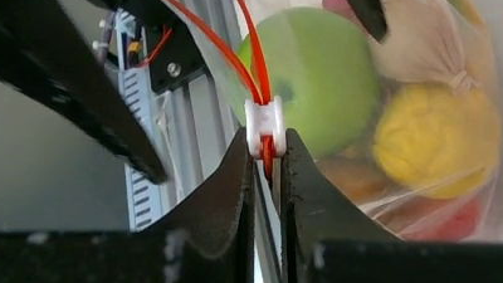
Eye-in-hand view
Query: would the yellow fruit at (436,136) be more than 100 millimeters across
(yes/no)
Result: No.
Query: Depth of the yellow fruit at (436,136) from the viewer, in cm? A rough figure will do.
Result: Approximately 24 centimeters.
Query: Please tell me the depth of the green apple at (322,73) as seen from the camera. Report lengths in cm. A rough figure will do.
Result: Roughly 25 centimeters from the viewpoint.
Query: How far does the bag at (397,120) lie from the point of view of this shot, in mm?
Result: Looks like 247 millimeters.
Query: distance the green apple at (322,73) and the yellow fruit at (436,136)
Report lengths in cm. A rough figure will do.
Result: It's about 6 centimeters.
